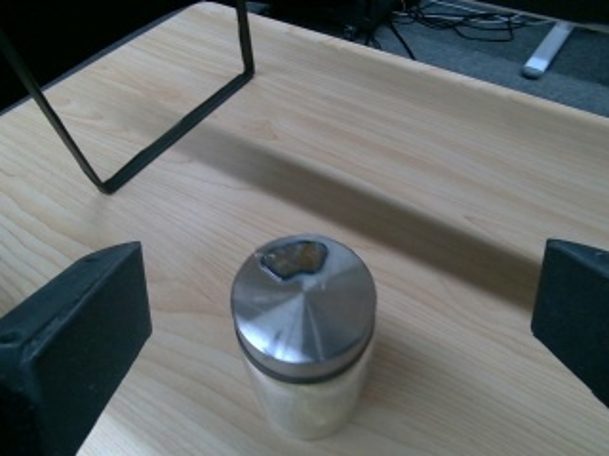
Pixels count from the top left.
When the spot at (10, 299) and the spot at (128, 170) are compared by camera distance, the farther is the spot at (128, 170).
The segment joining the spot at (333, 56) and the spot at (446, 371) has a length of 33 cm.
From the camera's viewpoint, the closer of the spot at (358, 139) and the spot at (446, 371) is the spot at (446, 371).
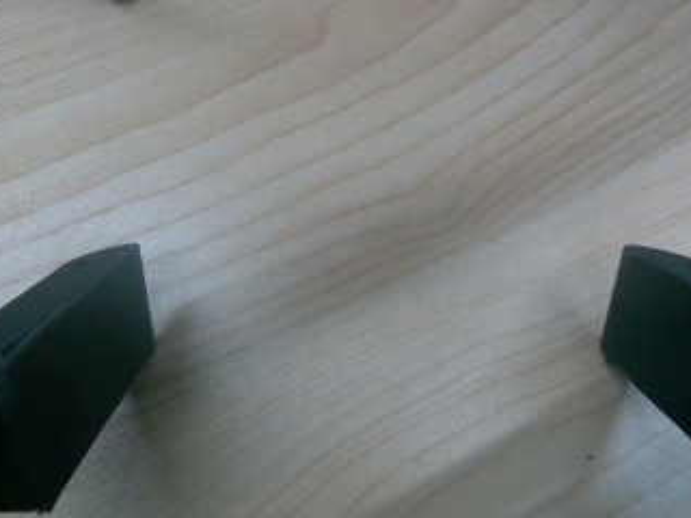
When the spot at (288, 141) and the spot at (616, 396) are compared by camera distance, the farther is the spot at (288, 141).
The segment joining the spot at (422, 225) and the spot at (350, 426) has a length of 6 cm.
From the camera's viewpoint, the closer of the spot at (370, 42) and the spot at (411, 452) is the spot at (411, 452).
